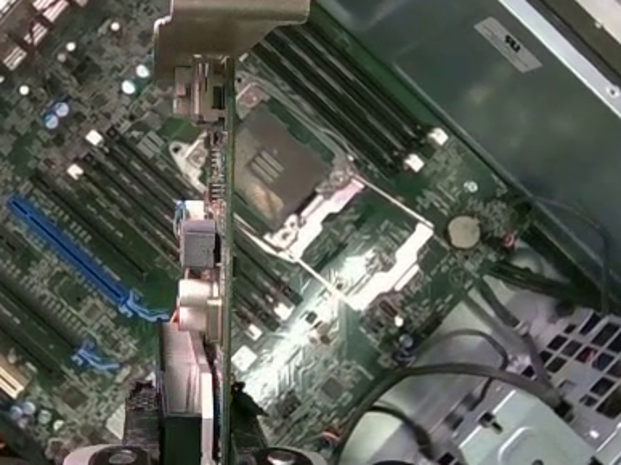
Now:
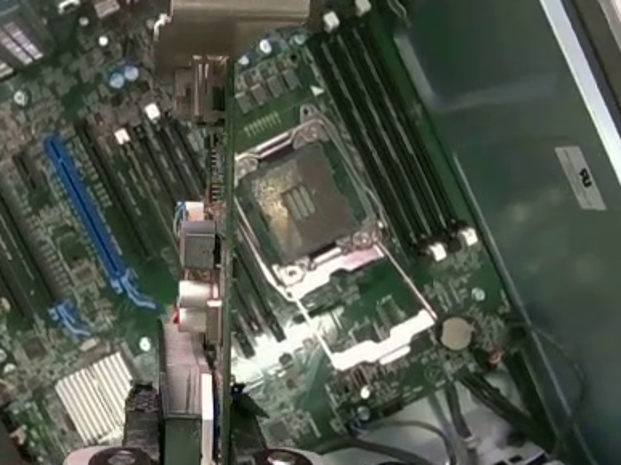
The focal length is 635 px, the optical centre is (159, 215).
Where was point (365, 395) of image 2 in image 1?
[399, 323]
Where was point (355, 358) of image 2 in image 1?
[372, 293]
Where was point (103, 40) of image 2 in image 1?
[24, 90]
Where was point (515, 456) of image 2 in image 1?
[569, 325]
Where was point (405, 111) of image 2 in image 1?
[331, 42]
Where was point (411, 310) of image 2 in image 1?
[410, 226]
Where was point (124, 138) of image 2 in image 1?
[77, 172]
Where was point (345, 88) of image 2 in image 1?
[267, 44]
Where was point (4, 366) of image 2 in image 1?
[52, 424]
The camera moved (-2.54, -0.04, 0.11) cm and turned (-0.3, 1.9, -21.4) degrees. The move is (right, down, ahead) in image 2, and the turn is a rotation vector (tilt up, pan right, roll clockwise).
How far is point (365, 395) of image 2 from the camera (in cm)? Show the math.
Match in image 1: (399, 323)
Lens distortion: small
Corrected for the turn = (399, 323) rotated by (0.3, -1.9, 21.4) degrees = (321, 394)
Shift in x = 321 - 365 = -44 px
Pixels from centre = 321 - 159 = 162 px
Depth = (focal length * move right - pixels from centre * move ahead) / shift = (635 * (-2.54) - 162 * 0.11) / (-44) = (-1612.9 - 17.82) / (-44) = -1630.72 / (-44) = 37.1 cm
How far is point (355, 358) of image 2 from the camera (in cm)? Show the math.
Match in image 1: (372, 293)
Lens distortion: small
Corrected for the turn = (372, 293) rotated by (0.3, -1.9, 21.4) degrees = (307, 357)
Shift in x = 307 - 355 = -48 px
Pixels from centre = 307 - 159 = 148 px
Depth = (focal length * move right - pixels from centre * move ahead) / shift = (635 * (-2.54) - 148 * 0.11) / (-48) = (-1612.9 - 16.28) / (-48) = -1629.18 / (-48) = 33.9 cm
